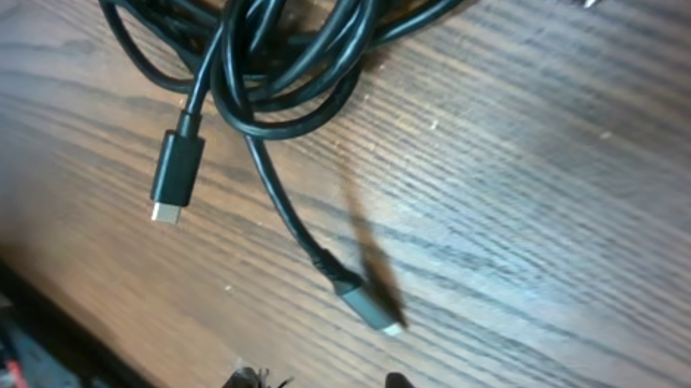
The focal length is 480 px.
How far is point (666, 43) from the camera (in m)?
0.100
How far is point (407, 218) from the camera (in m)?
0.152
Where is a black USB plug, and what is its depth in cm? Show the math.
Pixel: (181, 147)
Endpoints: (158, 163), (195, 172)
Span in the image = √((195 - 158)² + (172 - 163)²) = 38 px
Actual span ≈ 1.0 cm
Depth = focal length × actual span / span in the image = 480 × 1.0 / 38 = 12.6 cm
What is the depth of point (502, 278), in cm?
14.3
